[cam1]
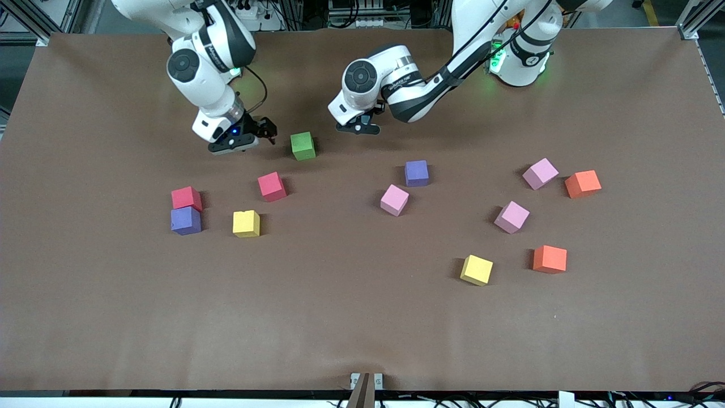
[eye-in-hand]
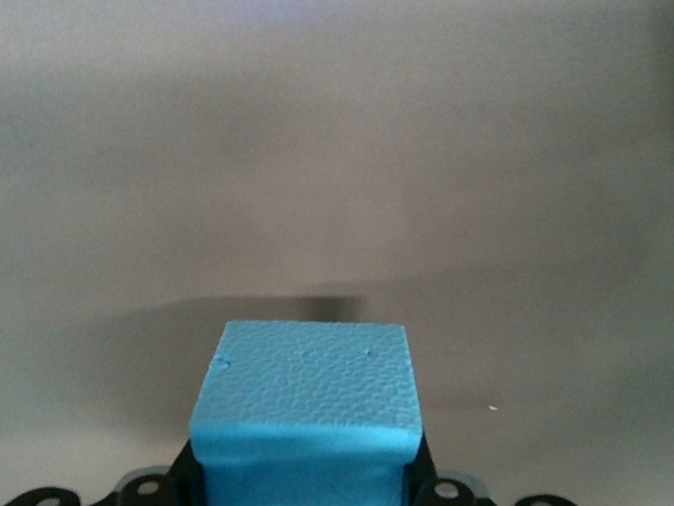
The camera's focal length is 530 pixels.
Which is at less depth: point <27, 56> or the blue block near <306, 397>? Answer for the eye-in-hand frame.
blue block near <306, 397>
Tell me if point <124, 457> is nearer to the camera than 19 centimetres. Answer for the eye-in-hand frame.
No.
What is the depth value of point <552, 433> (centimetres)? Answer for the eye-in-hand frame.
26
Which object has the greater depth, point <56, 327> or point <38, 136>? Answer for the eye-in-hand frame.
point <56, 327>
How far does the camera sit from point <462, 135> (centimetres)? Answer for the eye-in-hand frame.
18
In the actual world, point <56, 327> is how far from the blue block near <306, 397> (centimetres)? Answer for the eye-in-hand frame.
13
